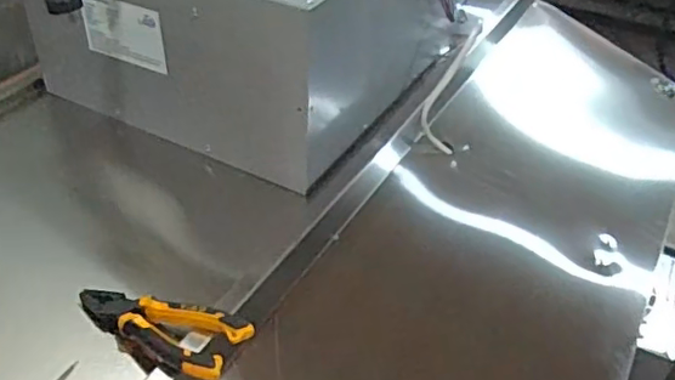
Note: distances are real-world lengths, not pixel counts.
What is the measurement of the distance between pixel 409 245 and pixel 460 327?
0.10 metres

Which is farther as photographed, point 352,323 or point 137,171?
point 137,171

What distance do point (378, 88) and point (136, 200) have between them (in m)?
0.35

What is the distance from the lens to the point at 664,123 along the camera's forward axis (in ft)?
8.57

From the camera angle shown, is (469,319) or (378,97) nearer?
(469,319)

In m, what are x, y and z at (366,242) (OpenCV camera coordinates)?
(0.031, 0.057, 0.752)

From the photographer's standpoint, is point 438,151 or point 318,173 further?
point 438,151

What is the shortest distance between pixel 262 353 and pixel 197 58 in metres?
0.31

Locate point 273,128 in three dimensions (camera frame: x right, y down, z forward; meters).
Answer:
(-0.066, -0.064, 0.698)

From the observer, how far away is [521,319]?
29.82 inches

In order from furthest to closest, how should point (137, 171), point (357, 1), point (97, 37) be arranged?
point (137, 171), point (97, 37), point (357, 1)

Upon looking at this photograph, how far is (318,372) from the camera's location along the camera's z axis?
652mm

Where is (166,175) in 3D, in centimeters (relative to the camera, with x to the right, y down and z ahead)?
(-20.8, -1.8, 82.5)

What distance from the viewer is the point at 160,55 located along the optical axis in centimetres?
72.8

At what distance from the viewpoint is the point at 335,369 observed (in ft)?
2.17

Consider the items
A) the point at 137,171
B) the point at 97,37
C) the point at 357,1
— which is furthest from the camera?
the point at 137,171

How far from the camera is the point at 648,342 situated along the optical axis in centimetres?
160.1

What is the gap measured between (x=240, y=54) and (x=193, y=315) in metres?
0.26

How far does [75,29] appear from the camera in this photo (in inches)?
29.91

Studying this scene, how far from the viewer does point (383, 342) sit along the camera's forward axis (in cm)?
69.9

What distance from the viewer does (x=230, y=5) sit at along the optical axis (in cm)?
63.6

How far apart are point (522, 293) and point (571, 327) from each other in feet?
0.21

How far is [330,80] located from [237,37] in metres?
0.10
